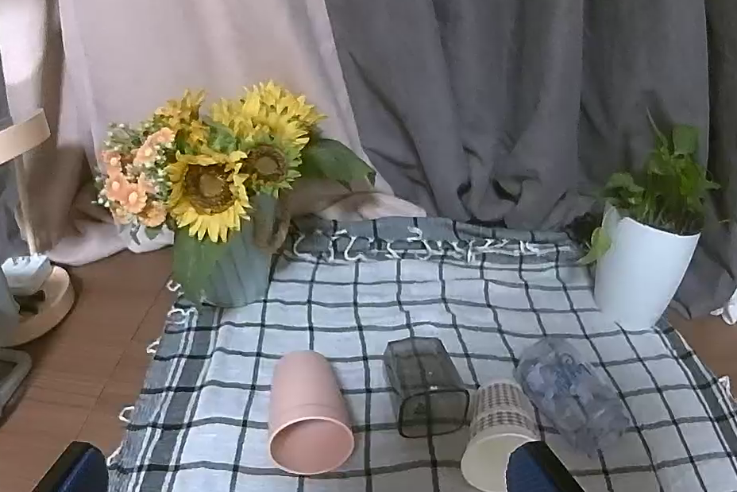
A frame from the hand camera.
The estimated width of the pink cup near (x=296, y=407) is 66 millimeters.
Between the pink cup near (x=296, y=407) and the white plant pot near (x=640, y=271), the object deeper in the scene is the white plant pot.
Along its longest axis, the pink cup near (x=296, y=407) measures 116 millimeters.
